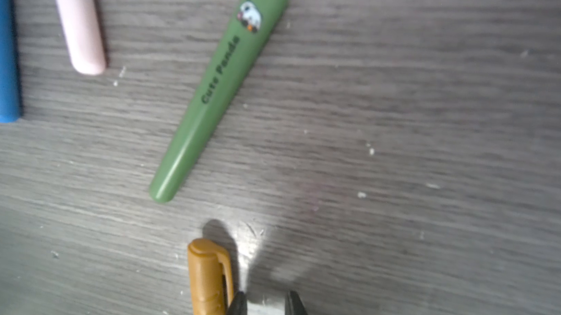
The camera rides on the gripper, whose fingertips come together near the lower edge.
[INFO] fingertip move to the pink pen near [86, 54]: left 0.067m; up 0.086m; forward 0.029m
